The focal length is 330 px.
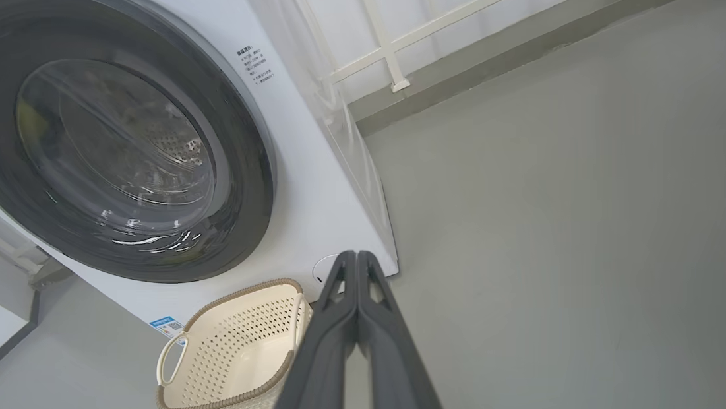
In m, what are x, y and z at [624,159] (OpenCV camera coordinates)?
(0.492, -0.084, 0.623)

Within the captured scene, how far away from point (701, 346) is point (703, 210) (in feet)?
0.746

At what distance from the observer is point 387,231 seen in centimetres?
64.2

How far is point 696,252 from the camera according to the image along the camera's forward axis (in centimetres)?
44.3

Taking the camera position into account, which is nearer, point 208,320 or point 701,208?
point 701,208

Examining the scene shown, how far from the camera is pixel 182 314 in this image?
26.15 inches

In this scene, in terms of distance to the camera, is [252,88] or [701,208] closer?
[252,88]

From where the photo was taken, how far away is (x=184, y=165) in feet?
1.604

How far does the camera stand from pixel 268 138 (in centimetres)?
44.1

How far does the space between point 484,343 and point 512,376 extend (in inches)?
2.24

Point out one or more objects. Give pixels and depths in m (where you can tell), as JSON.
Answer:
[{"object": "basket", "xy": [221, 402]}, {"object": "white railing", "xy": [386, 36], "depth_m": 1.075}, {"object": "low grey kerb", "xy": [518, 43], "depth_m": 1.074}]

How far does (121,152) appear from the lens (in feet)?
1.551

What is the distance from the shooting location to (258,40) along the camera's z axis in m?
0.380

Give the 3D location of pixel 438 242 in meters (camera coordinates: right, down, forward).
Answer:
(0.153, 0.078, 0.671)

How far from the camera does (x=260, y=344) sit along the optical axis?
0.661 meters

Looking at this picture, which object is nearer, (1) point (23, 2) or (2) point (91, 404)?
(1) point (23, 2)

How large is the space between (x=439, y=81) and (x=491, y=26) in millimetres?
321

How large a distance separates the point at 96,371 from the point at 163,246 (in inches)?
25.54
